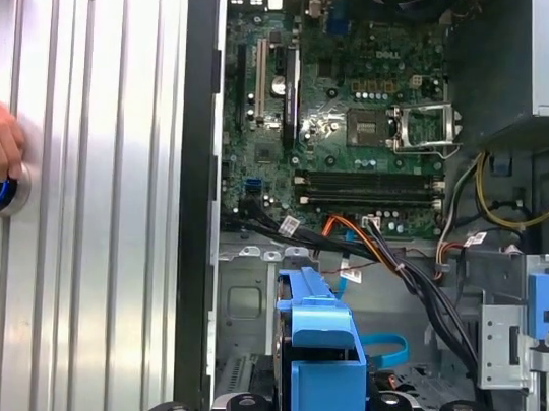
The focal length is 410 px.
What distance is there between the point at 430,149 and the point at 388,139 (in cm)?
4.5

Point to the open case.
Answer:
(252,260)

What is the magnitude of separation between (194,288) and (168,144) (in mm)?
234

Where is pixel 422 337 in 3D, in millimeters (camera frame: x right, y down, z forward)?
(165, 148, 440)

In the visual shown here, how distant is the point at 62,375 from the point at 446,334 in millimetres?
398

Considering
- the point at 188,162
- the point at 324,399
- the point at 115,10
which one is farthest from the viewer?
the point at 115,10

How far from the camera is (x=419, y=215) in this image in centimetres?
43.4

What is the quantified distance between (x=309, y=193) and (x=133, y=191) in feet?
0.644

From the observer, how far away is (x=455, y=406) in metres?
0.109

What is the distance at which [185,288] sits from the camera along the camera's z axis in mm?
272

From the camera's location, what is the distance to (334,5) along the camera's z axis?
420mm

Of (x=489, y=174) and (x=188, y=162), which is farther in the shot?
(x=489, y=174)

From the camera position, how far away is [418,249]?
1.436ft

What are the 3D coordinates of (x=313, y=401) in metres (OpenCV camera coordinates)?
(0.011, 0.055, 0.110)

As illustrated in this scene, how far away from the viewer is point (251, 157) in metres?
0.438

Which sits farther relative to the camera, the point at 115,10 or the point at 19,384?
the point at 115,10

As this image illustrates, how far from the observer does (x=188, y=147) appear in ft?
0.916

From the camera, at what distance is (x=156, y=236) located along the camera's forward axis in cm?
45.1

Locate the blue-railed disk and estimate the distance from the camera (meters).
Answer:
(316, 342), 0.113 meters
